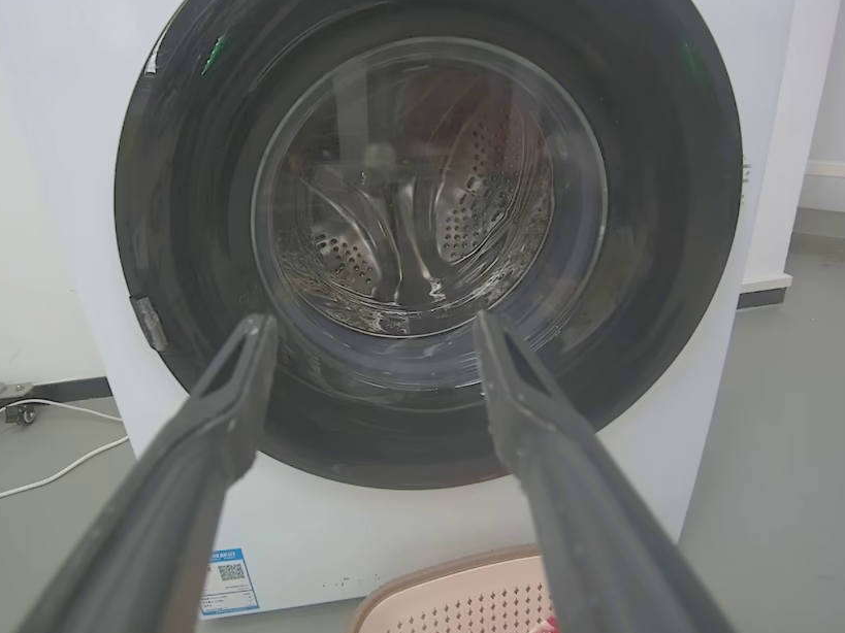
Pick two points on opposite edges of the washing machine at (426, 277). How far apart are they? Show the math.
True size: about 60.3 cm
Edge pixels: (73, 277), (739, 277)
Apparent size = 739 - 73 = 666 px
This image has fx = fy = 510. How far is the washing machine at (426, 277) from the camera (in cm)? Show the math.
Depth = focal length * true size / apparent size = 510 * 60.3 / 666 = 46.2 cm
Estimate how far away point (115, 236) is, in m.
0.41
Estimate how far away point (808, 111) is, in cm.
103.9
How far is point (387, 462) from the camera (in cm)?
48.7
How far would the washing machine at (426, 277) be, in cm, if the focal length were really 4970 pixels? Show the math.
Depth = focal length * true size / apparent size = 4970 * 60.3 / 666 = 450.0 cm
